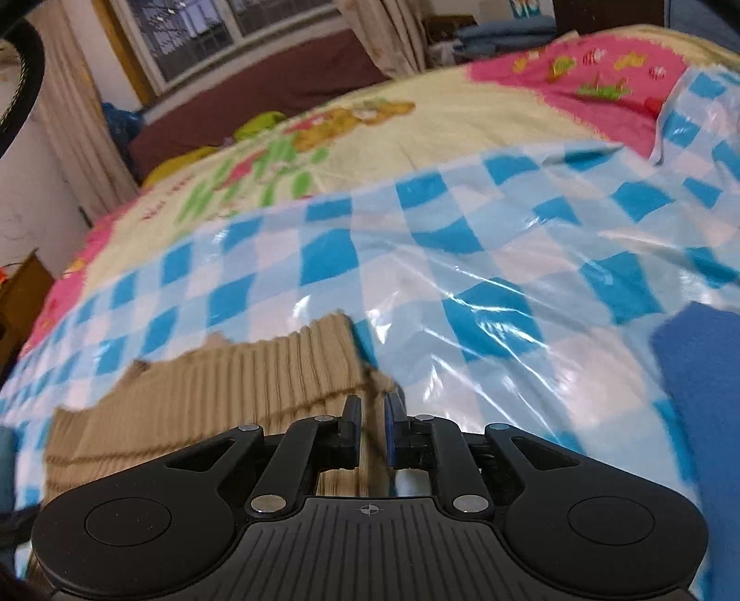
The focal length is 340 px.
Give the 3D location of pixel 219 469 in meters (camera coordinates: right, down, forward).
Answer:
(-0.033, 0.033, 0.065)

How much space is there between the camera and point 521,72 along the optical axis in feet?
1.93

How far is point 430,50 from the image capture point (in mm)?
1339

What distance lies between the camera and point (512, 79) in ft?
1.92

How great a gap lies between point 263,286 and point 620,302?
0.29 m

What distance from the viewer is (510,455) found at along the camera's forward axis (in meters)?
0.07

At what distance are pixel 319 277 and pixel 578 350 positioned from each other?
0.21 metres

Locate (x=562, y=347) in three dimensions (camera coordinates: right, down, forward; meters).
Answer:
(0.113, 0.016, 0.181)

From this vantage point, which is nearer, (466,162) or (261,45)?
(466,162)

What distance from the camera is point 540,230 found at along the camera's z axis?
0.24 metres

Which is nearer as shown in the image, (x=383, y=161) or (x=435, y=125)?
(x=383, y=161)

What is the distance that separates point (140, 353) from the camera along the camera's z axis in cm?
33.4

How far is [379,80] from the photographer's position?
150.6cm

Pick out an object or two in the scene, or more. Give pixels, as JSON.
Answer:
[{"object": "blue cloth", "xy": [708, 407]}]

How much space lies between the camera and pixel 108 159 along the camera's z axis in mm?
1527

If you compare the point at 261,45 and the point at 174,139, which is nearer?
the point at 261,45

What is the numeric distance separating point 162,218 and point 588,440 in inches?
31.88

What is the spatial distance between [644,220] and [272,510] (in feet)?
1.07
